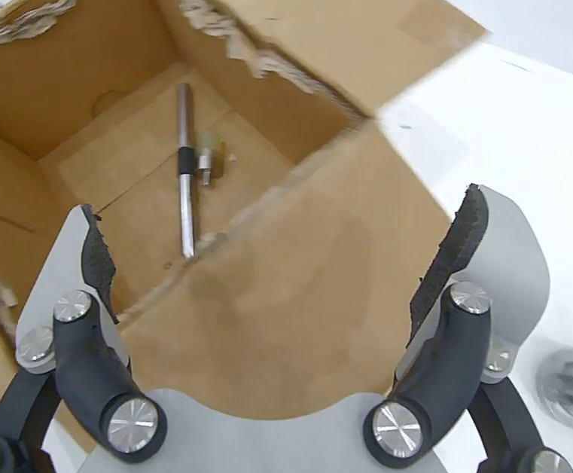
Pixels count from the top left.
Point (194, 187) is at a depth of 37.3 centimeters.
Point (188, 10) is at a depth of 27.7 centimeters.
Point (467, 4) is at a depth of 116.5 centimeters.
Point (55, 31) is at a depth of 32.5 centimeters.
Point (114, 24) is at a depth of 35.3 centimeters.
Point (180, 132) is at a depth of 39.0 centimeters.
